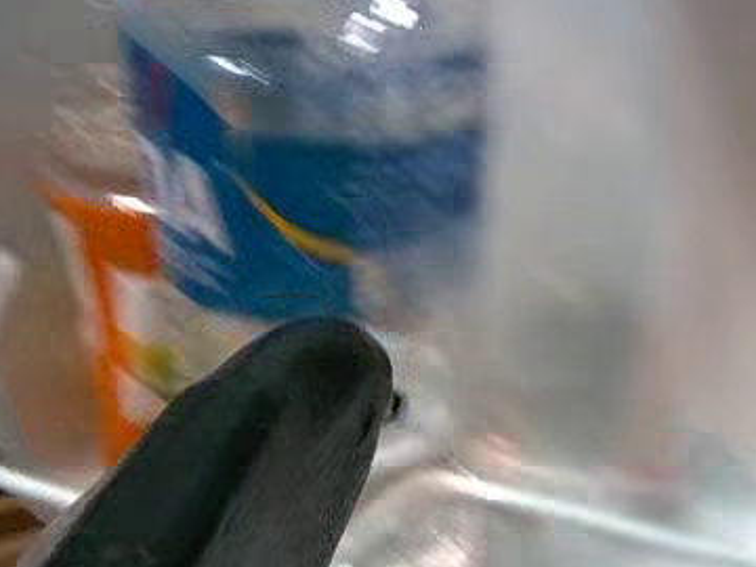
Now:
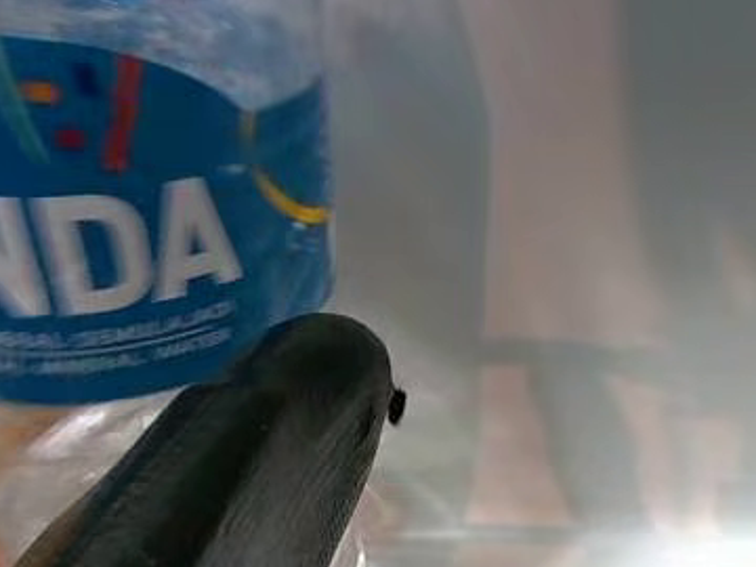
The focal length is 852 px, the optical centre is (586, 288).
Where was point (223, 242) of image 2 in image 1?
moved
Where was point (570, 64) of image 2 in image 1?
out of view
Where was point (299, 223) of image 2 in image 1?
moved
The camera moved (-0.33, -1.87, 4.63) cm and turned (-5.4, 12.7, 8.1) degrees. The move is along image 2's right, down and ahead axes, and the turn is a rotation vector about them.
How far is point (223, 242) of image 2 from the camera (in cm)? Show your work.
In image 1: it moved, so can't triangulate
Depth by eye: about 10.3 cm
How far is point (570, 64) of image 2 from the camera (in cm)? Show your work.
In image 1: out of view, so can't triangulate
Depth by eye: about 14.3 cm
